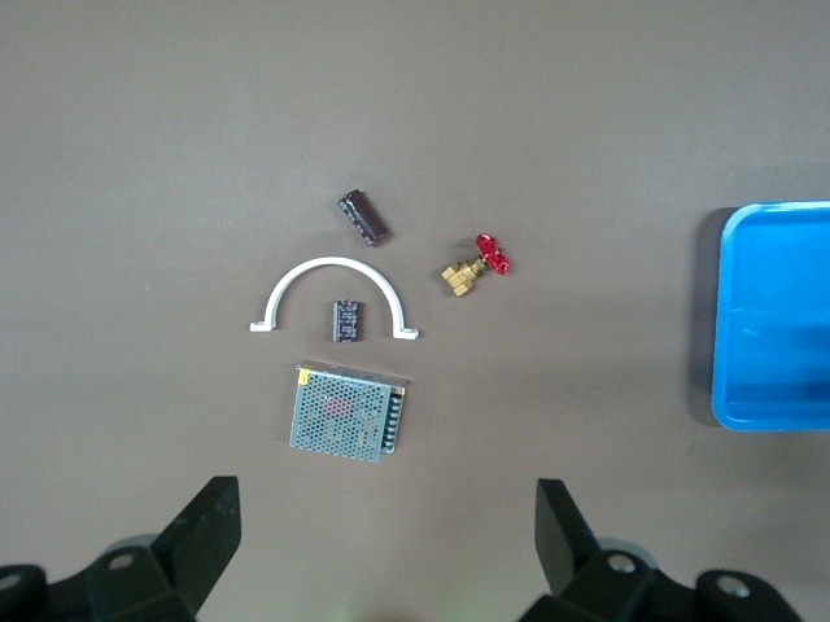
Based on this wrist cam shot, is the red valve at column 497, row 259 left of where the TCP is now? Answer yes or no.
no
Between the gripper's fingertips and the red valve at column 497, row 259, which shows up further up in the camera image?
the red valve at column 497, row 259
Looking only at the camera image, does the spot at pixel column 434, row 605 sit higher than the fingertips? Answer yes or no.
no
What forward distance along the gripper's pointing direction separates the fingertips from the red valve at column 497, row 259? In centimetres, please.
40cm
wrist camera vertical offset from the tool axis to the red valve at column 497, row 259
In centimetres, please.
up 9cm
